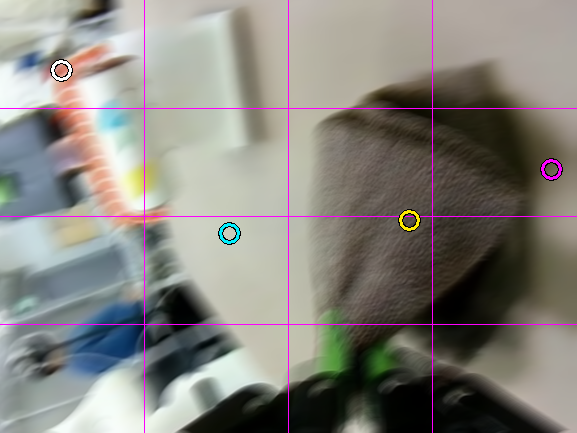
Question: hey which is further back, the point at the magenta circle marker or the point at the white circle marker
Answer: Looks like the point at the white circle marker.

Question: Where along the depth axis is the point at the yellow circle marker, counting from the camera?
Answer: Roughly 12.0 centimetres.

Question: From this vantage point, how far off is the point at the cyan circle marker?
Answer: 46.2 centimetres or so.

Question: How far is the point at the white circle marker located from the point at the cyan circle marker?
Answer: 25.8 centimetres

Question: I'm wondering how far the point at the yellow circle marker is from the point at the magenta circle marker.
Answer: approx 6.4 centimetres

